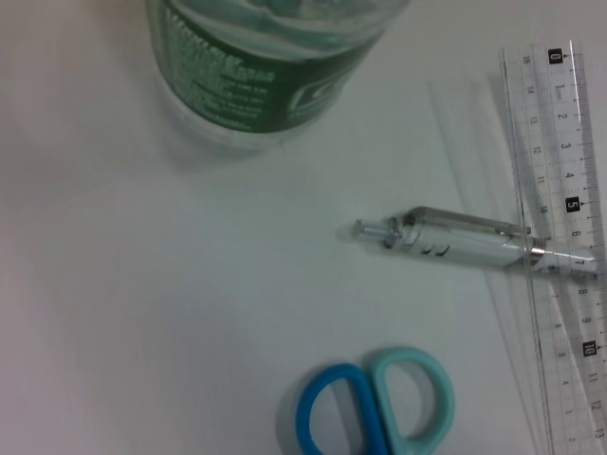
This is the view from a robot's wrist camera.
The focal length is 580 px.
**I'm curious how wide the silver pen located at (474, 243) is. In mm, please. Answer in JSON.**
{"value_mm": 17}

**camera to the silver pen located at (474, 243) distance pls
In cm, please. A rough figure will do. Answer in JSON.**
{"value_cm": 19}

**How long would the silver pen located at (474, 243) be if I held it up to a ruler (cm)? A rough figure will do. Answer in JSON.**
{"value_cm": 9}

